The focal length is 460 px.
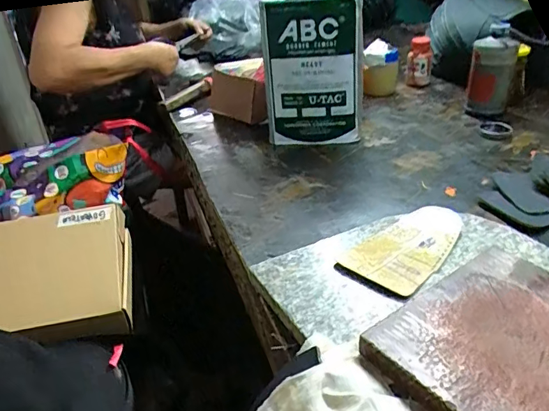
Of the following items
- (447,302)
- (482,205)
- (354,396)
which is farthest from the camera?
(482,205)

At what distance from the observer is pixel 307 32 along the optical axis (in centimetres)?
71.4

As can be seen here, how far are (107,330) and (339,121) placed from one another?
493 mm

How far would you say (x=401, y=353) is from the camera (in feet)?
1.096

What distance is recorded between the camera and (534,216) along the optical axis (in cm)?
54.6

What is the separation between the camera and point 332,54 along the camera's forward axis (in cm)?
74.2

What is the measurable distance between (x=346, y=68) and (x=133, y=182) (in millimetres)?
719

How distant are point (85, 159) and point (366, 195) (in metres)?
0.623

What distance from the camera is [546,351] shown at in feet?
1.079

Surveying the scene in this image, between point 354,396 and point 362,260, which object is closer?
point 354,396

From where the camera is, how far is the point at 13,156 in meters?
0.992

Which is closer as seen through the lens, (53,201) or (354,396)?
(354,396)

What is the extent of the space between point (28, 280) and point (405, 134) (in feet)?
2.395

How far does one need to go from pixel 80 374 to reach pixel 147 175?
676mm

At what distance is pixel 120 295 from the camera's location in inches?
35.35

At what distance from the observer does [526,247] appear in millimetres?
471

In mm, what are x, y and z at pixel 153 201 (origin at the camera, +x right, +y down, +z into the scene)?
(-549, -16, 2106)

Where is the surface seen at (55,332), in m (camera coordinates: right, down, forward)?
(-0.328, 0.190, 0.696)

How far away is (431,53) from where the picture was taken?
1.008 m

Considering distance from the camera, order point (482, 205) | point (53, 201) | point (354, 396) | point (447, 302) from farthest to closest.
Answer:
point (53, 201)
point (482, 205)
point (447, 302)
point (354, 396)

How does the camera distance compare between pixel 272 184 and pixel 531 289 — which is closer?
pixel 531 289

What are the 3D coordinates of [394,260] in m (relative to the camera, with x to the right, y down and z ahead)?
(0.119, 0.054, 0.462)

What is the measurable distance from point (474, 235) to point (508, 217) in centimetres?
9.6
